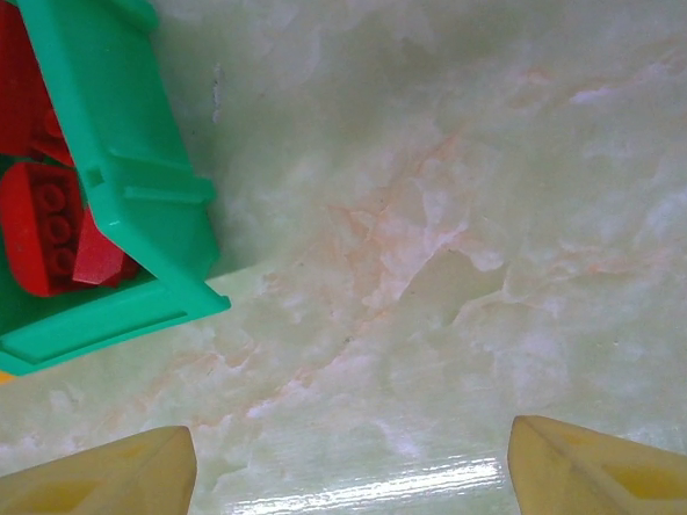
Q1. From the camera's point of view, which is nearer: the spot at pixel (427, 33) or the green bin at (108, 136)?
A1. green bin at (108, 136)

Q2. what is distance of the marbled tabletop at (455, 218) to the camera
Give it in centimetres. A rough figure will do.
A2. 20

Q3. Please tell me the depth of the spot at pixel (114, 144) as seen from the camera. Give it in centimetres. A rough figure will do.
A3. 16

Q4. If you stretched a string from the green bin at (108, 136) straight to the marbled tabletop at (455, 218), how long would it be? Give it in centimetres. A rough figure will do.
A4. 14

